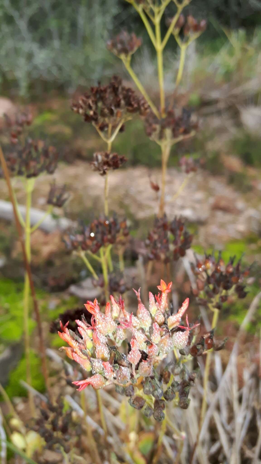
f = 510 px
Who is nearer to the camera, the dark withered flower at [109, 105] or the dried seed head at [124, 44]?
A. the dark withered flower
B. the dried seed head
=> A.
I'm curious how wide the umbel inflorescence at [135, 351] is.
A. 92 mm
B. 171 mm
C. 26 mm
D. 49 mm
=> D.
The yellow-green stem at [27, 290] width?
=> 3 mm
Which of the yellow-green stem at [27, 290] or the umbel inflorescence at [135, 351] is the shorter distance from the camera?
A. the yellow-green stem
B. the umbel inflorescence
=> B.
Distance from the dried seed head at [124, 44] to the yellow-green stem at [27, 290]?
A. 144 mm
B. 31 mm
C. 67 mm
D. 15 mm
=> A.
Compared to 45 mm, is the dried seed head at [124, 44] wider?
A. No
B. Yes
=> A.
